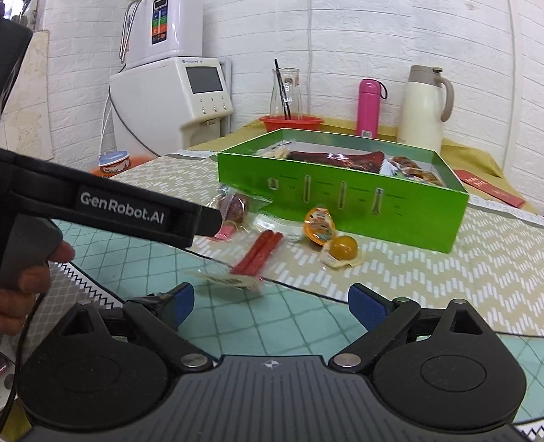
the spot at (312, 334) vs the spot at (466, 243), which is further away
a) the spot at (466, 243)
b) the spot at (312, 334)
a
Which is the closer of the two, the spot at (453, 180) or the spot at (122, 89)?
a) the spot at (453, 180)
b) the spot at (122, 89)
a
distance from camera to the spot at (429, 411)?
a) 3cm
b) 10cm
c) 5cm
d) 7cm
a
the camera and the spot at (378, 182) more than 10cm apart?
a) Yes
b) No
a
